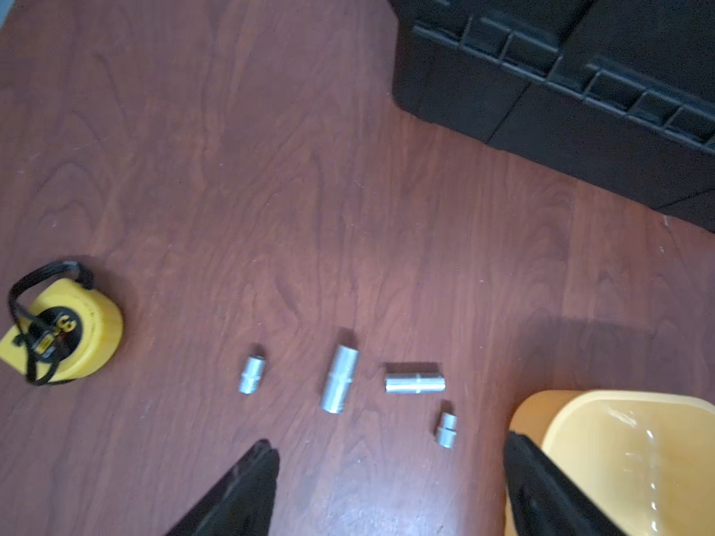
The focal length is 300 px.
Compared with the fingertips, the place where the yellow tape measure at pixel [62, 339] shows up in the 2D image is higher.
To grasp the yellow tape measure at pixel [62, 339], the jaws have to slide left.
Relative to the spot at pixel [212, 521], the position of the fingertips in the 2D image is higher.
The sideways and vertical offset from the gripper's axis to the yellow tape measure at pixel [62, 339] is 0.216 m to the left and 0.035 m down.
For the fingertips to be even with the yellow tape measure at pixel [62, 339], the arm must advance 0.094 m.
